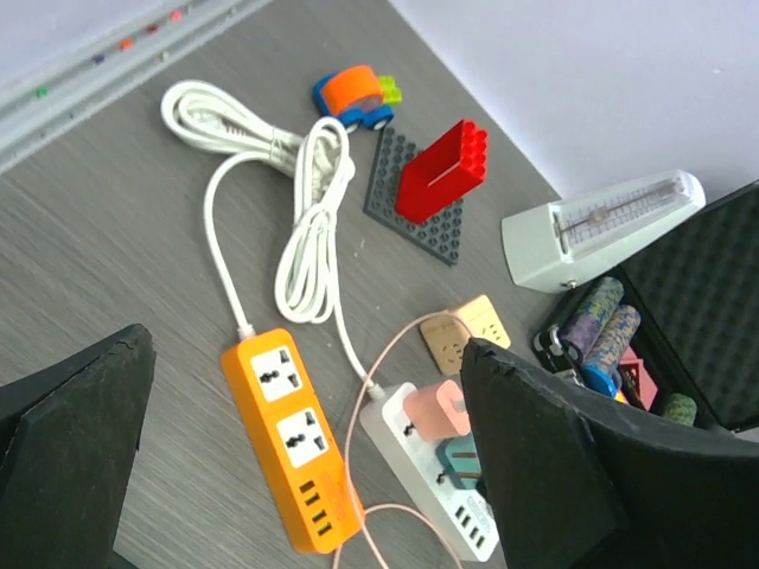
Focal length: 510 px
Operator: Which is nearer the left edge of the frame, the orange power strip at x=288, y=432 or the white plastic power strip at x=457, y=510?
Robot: The orange power strip.
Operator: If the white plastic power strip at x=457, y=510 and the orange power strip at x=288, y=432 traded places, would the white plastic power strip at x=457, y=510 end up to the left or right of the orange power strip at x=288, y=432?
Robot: Left.
